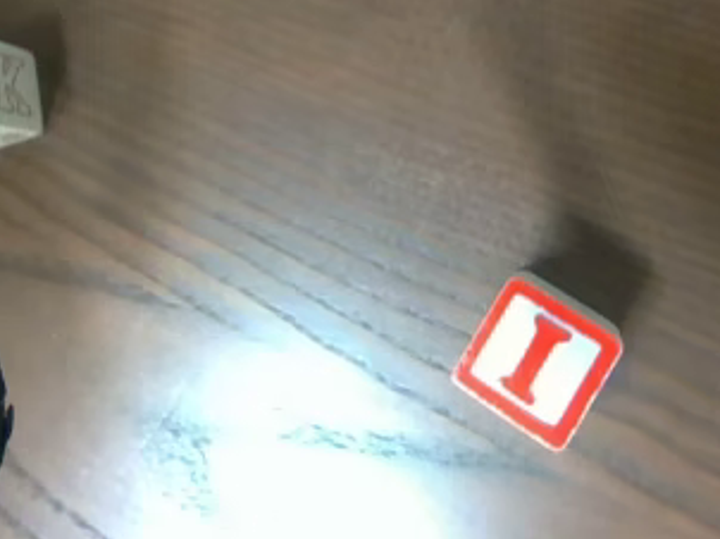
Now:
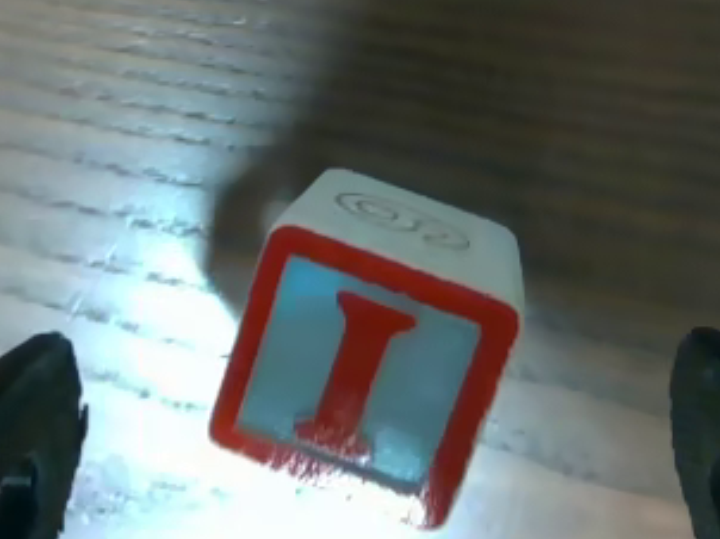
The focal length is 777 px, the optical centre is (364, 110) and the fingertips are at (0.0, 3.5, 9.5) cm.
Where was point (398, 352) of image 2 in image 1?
[558, 352]
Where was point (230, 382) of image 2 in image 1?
[470, 350]
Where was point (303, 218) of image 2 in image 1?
[523, 279]
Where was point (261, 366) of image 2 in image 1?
[488, 345]
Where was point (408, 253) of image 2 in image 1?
[573, 305]
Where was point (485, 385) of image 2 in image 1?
[597, 378]
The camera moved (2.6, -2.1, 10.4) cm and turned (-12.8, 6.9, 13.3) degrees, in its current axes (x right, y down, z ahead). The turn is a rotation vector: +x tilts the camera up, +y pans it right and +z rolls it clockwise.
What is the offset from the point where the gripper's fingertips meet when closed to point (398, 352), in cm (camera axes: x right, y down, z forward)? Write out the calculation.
Same point in image 1: (558, 352)
Lens distortion: small
Corrected for the turn = (558, 352) rotated by (12.8, -6.9, -13.3) degrees = (484, 132)
Shift in y = 132 - 352 = -220 px
Pixels from centre = 132 - 110 = 22 px
Depth = (focal length * move down - pixels from centre * move ahead) / shift = (777 * (-2.1) - 22 * 10.4) / (-220) = (-1631.7 - 228.8) / (-220) = -1860.5 / (-220) = 8.5 cm
Right of the camera = (x - centre x) * depth / focal length = (398 - 364) * 8.5 / 777 = 0.4 cm
Down from the camera = (y - centre y) * depth / focal length = (352 - 110) * 8.5 / 777 = 2.6 cm
Offset = (right, down, depth) - fingertips = (0.4, 2.6, 8.5) - (0.0, 3.5, 9.5) = (0.4, -0.9, -1.0) cm
Between the fingers? maybe
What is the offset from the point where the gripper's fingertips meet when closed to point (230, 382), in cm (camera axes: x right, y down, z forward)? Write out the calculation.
Same point in image 1: (470, 350)
Lens distortion: small
Corrected for the turn = (470, 350) rotated by (12.8, -6.9, -13.3) degrees = (404, 151)
Shift in y = 151 - 382 = -231 px
Pixels from centre = 151 - 110 = 41 px
Depth = (focal length * move down - pixels from centre * move ahead) / shift = (777 * (-2.1) - 41 * 10.4) / (-231) = (-1631.7 - 426.4) / (-231) = -2058.1 / (-231) = 8.9 cm
Right of the camera = (x - centre x) * depth / focal length = (230 - 364) * 8.9 / 777 = -1.5 cm
Down from the camera = (y - centre y) * depth / focal length = (382 - 110) * 8.9 / 777 = 3.1 cm
Offset = (right, down, depth) - fingertips = (-1.5, 3.1, 8.9) - (0.0, 3.5, 9.5) = (-1.5, -0.4, -0.6) cm
Between the fingers? yes
